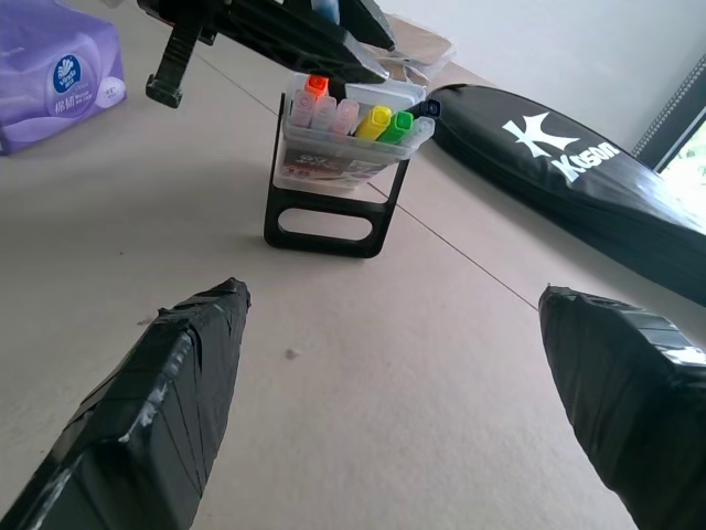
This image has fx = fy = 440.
<question>Of the holder seen at (341, 167) and the spot at pixel (21, 378), which sits deeper in the scene?</question>
<answer>It's the holder seen at (341, 167).</answer>
<question>Figure out the depth difference between the spot at pixel (639, 212) and the closer spot at pixel (323, 430)</question>
<answer>Just about 14 centimeters.</answer>
<question>Of the two, the spot at pixel (194, 449) and the spot at pixel (435, 452), which is closest to the camera?</question>
<answer>The spot at pixel (194, 449) is closer to the camera.</answer>
<question>what's the real distance the holder seen at (341, 167) to the spot at pixel (435, 452)</question>
<answer>They're about 15 centimeters apart.</answer>
<question>What distance separates the spot at pixel (194, 449) from the spot at pixel (323, 430)?</question>
<answer>13 centimeters</answer>
